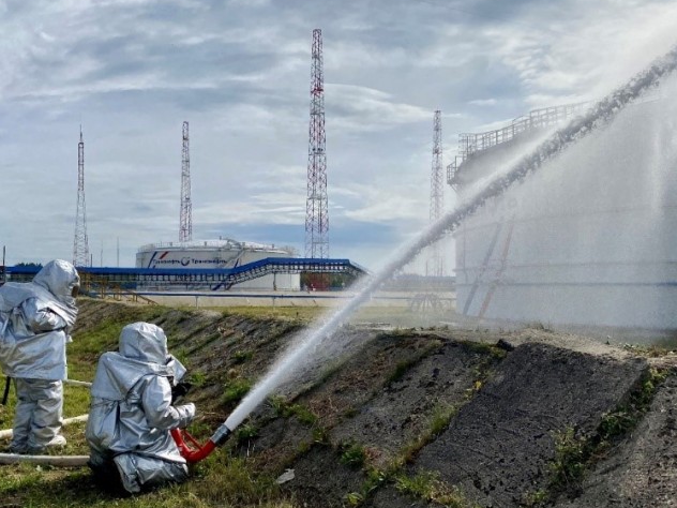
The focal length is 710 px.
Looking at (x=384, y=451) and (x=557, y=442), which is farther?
(x=384, y=451)

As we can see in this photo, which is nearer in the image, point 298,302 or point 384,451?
point 384,451

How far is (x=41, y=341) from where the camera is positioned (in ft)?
24.4

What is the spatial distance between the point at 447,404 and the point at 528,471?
4.30ft

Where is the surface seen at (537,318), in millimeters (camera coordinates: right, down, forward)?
(6629, 2169, 23813)

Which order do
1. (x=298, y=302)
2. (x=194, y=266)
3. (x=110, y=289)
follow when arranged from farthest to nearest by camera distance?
1. (x=194, y=266)
2. (x=110, y=289)
3. (x=298, y=302)

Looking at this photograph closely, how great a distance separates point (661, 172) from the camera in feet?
69.5

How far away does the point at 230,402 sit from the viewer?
29.4 ft

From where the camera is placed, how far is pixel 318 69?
168ft

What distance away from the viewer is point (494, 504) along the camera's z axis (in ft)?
15.4

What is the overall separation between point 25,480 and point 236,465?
6.08 feet

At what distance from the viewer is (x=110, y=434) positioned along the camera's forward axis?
5.87m

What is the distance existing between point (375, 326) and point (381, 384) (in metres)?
2.37

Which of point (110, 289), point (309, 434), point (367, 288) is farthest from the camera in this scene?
point (110, 289)

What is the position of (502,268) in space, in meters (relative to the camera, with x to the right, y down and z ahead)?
(5.86, 0.52, 25.48)

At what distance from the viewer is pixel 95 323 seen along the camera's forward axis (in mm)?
22658

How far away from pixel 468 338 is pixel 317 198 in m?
47.0

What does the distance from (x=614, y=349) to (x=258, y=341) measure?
6322 millimetres

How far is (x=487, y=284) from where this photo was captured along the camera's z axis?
85.9ft

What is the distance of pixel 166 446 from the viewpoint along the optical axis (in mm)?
6138

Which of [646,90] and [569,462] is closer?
[569,462]

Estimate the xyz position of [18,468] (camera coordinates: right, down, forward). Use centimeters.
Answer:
(-303, 204, 664)

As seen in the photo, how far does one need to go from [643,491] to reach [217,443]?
3646mm
